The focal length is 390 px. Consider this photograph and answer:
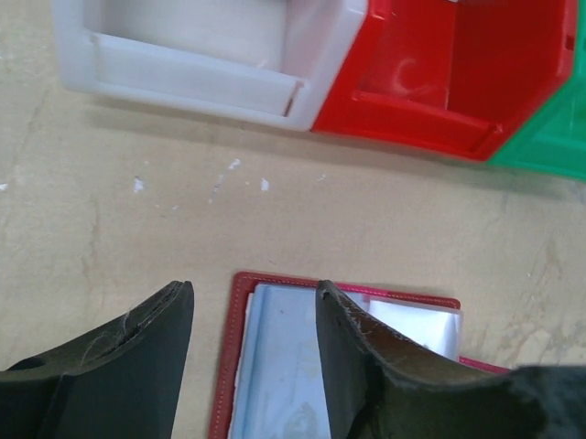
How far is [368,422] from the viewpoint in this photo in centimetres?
7.6

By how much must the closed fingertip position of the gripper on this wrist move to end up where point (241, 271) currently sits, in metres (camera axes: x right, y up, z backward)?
(-0.015, -0.004, -0.082)

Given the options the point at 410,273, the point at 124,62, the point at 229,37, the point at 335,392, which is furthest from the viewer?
the point at 410,273

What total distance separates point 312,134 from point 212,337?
135mm

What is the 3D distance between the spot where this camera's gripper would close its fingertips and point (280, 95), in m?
0.098

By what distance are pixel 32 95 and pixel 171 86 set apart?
0.074 meters

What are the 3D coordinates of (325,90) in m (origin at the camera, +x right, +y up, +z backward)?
(0.015, 0.062, -0.191)

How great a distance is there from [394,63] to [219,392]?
0.231 metres

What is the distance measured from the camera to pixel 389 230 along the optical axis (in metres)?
0.265

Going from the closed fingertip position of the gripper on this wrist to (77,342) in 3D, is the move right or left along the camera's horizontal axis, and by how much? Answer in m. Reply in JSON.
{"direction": "left", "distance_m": 0.032}

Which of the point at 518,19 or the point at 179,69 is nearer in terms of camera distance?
the point at 179,69

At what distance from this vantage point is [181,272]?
0.217 metres

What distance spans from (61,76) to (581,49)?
25.4cm

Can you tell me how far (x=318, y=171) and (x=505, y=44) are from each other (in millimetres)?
133

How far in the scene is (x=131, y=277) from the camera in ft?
0.680

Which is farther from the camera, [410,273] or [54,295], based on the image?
[410,273]

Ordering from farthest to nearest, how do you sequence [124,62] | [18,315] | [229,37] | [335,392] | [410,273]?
[410,273] → [229,37] → [18,315] → [124,62] → [335,392]

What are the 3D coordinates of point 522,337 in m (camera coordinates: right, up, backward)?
(0.178, -0.092, -0.312)

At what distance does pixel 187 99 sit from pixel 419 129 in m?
0.128

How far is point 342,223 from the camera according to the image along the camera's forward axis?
25.2 cm

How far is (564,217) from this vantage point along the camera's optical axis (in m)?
0.323

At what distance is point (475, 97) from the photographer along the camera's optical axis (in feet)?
0.836

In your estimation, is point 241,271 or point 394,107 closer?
point 394,107

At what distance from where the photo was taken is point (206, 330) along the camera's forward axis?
0.223 m

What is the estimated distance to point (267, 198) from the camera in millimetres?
234

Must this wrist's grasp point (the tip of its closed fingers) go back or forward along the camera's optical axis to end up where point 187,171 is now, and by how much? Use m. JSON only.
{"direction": "forward", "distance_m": 0.069}

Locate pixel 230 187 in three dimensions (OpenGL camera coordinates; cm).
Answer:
(-3.6, 1.8, -22.5)
